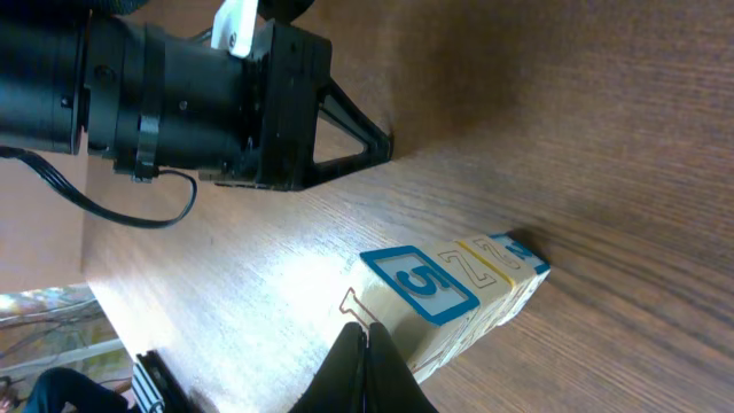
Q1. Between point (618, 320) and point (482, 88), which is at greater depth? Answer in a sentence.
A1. The farther one is point (482, 88).

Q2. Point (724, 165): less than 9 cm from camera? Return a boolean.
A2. false

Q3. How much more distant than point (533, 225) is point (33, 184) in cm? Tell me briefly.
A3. 45.2 cm, approximately.

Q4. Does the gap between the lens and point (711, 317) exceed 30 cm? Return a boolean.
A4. false

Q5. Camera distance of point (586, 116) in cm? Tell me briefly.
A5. Looks like 17.0 cm.

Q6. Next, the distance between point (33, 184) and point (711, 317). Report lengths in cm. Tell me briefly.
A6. Approximately 86.6 cm.

